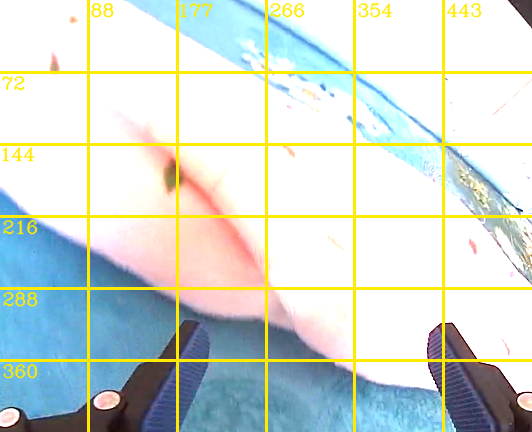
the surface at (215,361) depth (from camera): 157 millimetres.
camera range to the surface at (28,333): 119 millimetres.
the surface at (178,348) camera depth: 96 millimetres.
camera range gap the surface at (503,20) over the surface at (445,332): 1321 millimetres.
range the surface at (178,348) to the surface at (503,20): 2068 millimetres.
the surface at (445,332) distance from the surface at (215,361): 102 millimetres.
